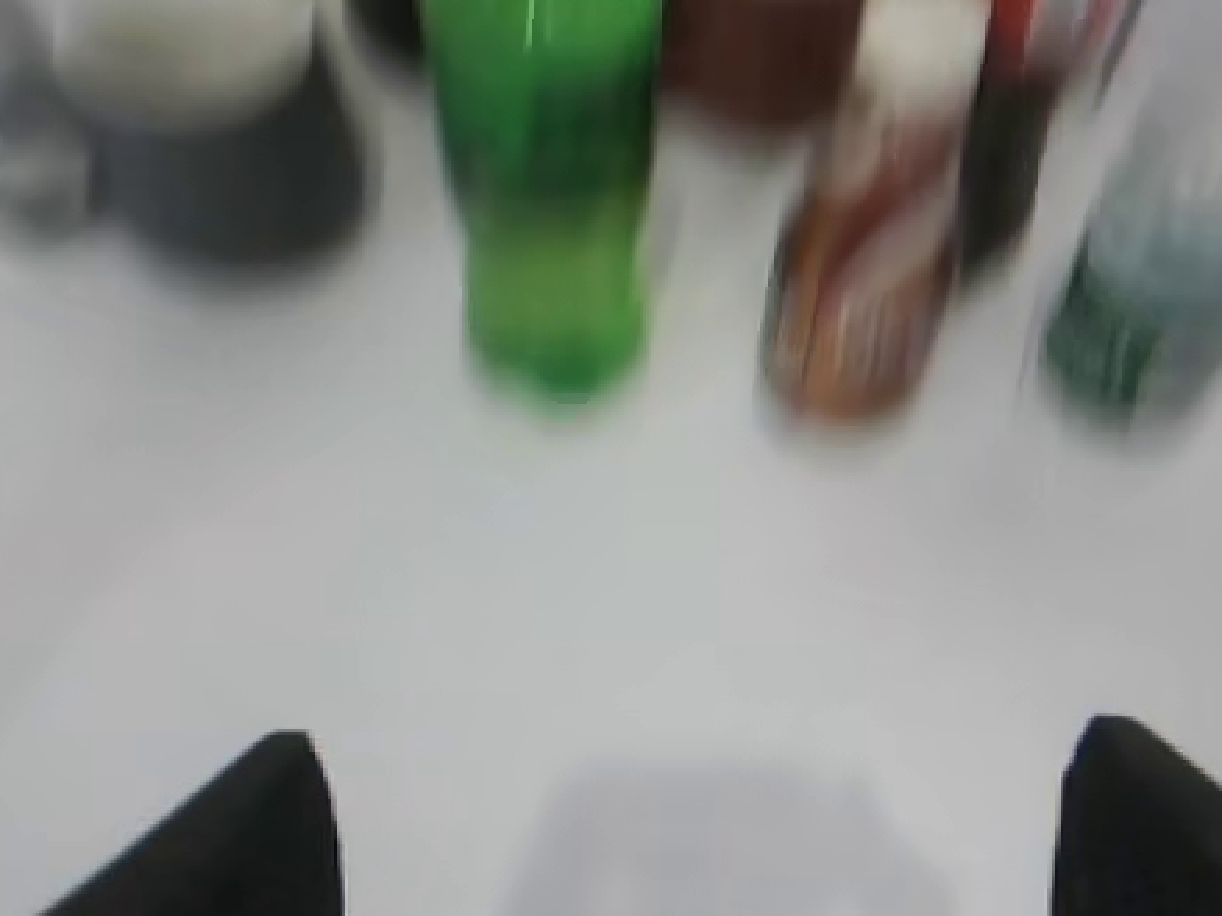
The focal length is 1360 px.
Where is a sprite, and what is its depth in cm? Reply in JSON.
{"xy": [544, 140], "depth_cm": 35.4}
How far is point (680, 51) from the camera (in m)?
0.497
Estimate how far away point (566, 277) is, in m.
0.403
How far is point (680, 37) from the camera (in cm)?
49.2
